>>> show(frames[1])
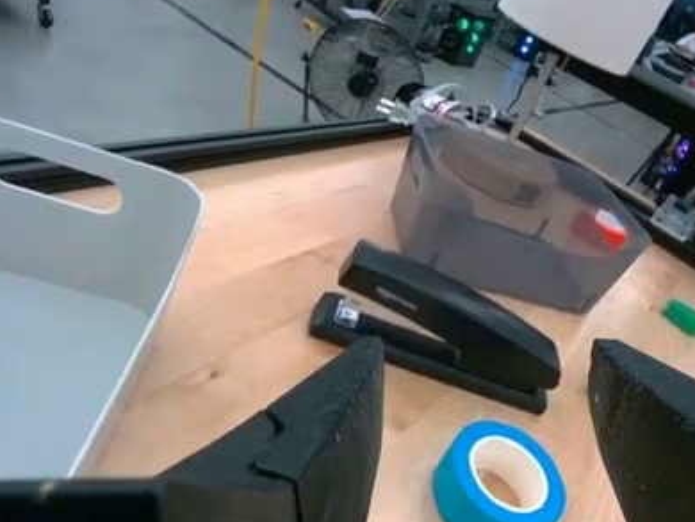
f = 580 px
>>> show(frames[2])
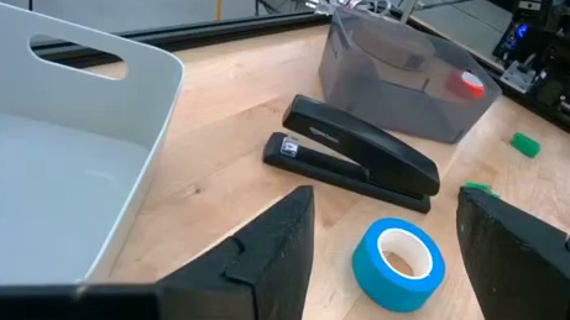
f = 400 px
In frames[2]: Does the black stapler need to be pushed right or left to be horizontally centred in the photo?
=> Left
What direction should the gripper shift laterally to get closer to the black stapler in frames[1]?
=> Right
